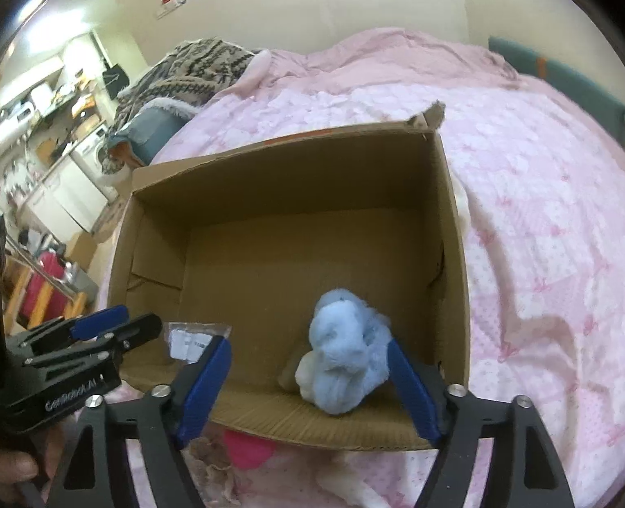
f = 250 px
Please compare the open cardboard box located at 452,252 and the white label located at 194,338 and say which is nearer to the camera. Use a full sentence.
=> Between the open cardboard box located at 452,252 and the white label located at 194,338, the one that comes first in depth is the open cardboard box.
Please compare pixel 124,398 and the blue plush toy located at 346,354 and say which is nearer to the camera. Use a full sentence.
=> Between pixel 124,398 and the blue plush toy located at 346,354, the one that comes first in depth is the blue plush toy located at 346,354.
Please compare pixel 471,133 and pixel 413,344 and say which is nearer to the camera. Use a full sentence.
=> Between pixel 471,133 and pixel 413,344, the one that comes first in depth is pixel 413,344.
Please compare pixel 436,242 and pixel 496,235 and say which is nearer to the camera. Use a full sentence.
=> Between pixel 436,242 and pixel 496,235, the one that comes first in depth is pixel 436,242.
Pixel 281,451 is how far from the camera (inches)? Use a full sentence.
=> The distance between the camera and pixel 281,451 comes out to 6.4 in.
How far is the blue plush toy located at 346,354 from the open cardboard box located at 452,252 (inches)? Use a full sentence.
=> The blue plush toy located at 346,354 and the open cardboard box located at 452,252 sit about 3.2 in from each other.
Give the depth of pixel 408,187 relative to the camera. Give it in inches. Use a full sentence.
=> The z-distance from the camera to pixel 408,187 is 7.6 in.
